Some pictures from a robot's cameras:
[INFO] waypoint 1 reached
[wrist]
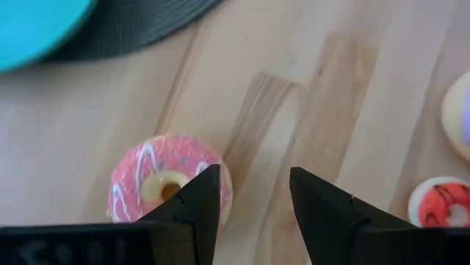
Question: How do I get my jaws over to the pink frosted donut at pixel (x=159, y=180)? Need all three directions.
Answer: Relative to the gripper's fingertips, the pink frosted donut at pixel (x=159, y=180) is positioned 60mm to the left, 24mm down and 36mm forward.

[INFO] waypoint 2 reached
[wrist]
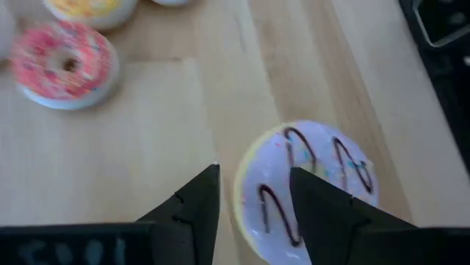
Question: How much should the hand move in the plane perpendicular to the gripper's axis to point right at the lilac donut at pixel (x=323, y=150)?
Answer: The sideways and vertical offset from the gripper's axis to the lilac donut at pixel (x=323, y=150) is 36mm to the right and 3mm up.

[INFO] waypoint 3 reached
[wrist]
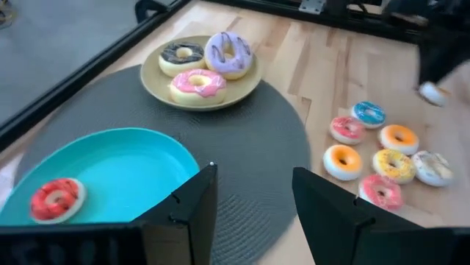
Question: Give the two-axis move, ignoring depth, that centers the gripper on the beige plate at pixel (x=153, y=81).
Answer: Aiming the tool tip at the beige plate at pixel (x=153, y=81) without moving forward requires 147mm to the left and 5mm up.

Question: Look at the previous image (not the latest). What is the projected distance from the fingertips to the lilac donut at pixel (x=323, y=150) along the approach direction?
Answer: For the fingertips to be even with the lilac donut at pixel (x=323, y=150), the arm must advance 21mm.

